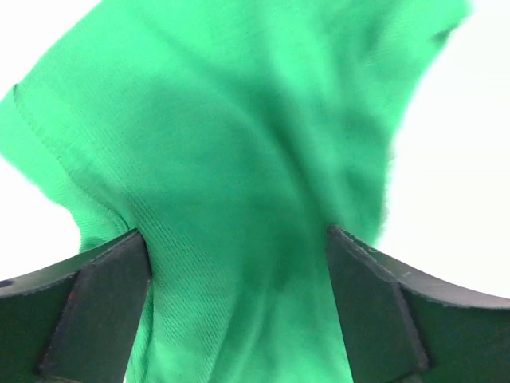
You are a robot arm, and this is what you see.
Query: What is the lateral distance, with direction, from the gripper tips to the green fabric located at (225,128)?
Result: Close to 7 mm to the left.
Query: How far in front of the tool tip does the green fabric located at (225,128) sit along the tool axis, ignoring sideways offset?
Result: Estimated 33 mm.
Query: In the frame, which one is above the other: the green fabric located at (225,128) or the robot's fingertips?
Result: The green fabric located at (225,128) appears above the robot's fingertips in the frame.
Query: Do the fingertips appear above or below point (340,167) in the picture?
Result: The fingertips appear below point (340,167) in the picture.
